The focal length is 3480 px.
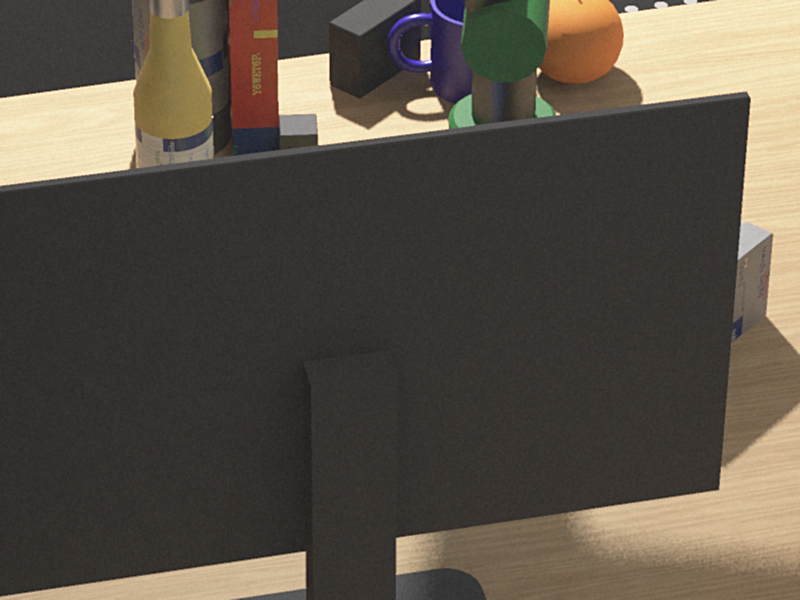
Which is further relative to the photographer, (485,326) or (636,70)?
(636,70)

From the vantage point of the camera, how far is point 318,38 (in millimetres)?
4261

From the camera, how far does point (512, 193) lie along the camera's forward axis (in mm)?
2129

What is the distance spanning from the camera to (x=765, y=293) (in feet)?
8.706

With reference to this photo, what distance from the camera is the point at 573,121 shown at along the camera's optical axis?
2.107m

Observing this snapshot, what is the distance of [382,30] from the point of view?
2889 millimetres

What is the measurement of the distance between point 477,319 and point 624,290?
0.314 ft

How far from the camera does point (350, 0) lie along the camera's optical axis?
424.0cm

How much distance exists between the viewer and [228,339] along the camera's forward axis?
7.042 feet

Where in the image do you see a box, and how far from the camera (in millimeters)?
[368,44], 2880 millimeters

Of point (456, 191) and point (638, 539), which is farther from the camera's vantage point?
point (638, 539)

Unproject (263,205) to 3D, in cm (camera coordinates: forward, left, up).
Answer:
(209.2, 8.2, 5.7)

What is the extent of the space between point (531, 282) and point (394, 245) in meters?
0.098

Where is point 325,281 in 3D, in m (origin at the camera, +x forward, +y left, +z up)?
(2.137, 0.046, 0.011)

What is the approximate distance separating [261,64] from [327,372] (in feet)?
2.187

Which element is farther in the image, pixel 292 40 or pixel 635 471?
pixel 292 40

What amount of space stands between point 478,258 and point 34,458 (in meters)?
0.303

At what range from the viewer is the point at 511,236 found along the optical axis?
2.149 m
